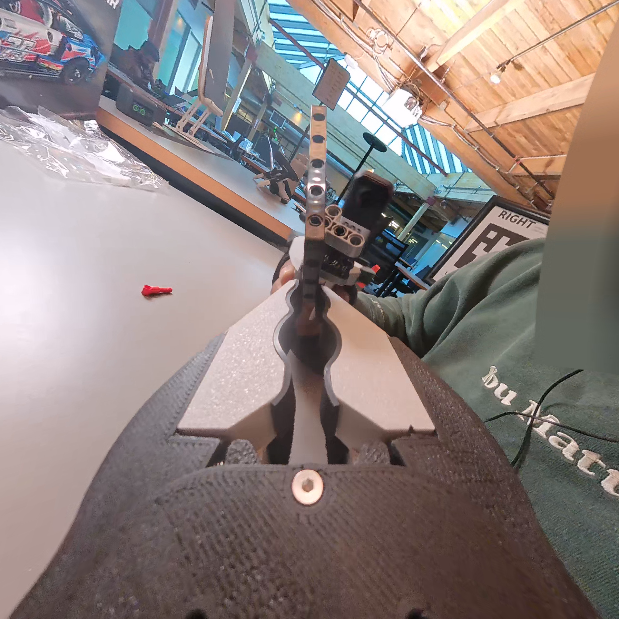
Pixel x=419, y=96 lies at roughly 421.5 cm from the camera.
Of pixel x=227, y=590 and pixel x=20, y=230, the one with the larger depth is pixel x=20, y=230.
In this image, the depth of pixel x=428, y=98 is roughly 430.7 cm.
The depth of pixel x=35, y=310 is 18.4 cm.
Given pixel x=37, y=417 and pixel x=174, y=335, the farther one from the lens is pixel x=174, y=335.
